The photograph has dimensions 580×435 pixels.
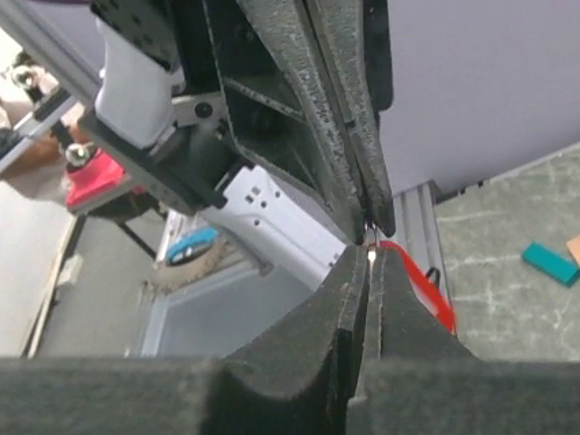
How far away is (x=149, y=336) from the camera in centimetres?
107.2

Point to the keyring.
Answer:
(371, 227)

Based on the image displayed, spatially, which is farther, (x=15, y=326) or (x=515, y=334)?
(x=15, y=326)

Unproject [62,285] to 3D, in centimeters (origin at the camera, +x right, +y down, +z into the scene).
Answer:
(-108.0, 32.3, 312.0)

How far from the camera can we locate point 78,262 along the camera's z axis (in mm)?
3175

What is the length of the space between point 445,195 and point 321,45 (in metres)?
0.775

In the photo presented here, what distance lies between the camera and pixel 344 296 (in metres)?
0.107

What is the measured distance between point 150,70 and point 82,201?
118.7 centimetres

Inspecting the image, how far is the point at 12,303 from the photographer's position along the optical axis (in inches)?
115.17

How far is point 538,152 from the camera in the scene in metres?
0.836

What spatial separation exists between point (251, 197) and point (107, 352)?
2108 millimetres

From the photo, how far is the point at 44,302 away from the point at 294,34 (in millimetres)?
3130

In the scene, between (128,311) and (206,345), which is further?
(128,311)

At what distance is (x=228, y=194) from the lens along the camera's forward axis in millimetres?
559

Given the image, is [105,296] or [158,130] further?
[105,296]

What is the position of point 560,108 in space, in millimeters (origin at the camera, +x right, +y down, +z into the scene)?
(381, -154, 782)

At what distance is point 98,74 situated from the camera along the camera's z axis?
0.778m

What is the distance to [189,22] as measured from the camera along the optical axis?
0.202 meters
